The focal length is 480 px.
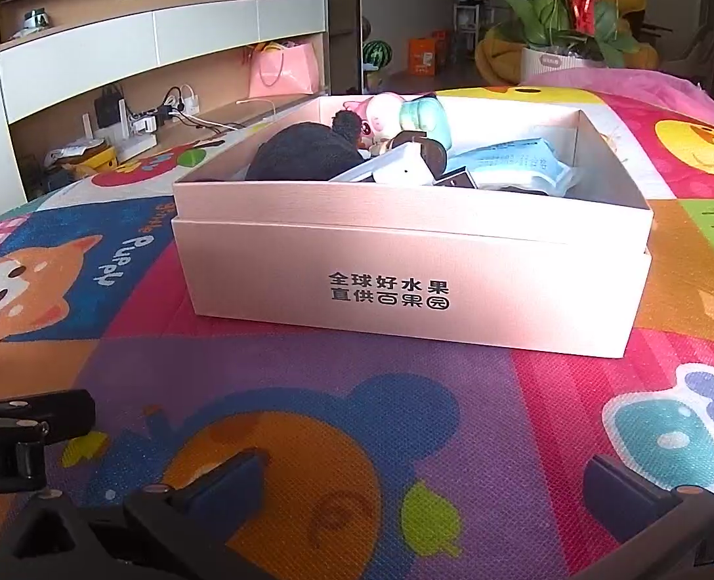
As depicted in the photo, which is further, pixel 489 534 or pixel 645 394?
pixel 645 394

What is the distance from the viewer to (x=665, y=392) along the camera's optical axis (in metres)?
0.163

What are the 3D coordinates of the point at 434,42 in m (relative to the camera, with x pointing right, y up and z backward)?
(0.608, 2.183, -3.865)

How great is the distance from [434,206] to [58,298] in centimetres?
23.2

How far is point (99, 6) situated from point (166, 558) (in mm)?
1701

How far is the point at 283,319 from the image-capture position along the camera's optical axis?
212 millimetres

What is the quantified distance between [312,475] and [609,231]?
0.130 metres

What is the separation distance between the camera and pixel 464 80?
3546mm

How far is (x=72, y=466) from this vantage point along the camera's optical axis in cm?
15.3

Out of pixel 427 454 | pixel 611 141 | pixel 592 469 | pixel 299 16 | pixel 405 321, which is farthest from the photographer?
pixel 299 16

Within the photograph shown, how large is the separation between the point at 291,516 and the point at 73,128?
1679mm

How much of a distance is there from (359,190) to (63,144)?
5.231ft

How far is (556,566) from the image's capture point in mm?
111

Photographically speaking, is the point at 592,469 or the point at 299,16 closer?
the point at 592,469

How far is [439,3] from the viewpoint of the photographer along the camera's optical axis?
429.0cm

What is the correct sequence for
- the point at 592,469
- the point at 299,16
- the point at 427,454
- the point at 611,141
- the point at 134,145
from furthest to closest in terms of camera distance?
the point at 299,16 > the point at 134,145 > the point at 611,141 > the point at 427,454 > the point at 592,469

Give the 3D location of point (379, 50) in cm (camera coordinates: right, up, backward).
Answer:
(9.4, 142.6, -266.2)

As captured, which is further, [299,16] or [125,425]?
[299,16]

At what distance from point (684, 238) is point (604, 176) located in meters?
0.144

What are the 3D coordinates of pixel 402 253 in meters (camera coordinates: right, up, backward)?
(0.017, 0.013, -0.180)

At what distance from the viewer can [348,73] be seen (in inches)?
98.43

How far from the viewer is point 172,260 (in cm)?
28.2

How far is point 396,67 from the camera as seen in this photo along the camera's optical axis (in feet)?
12.242
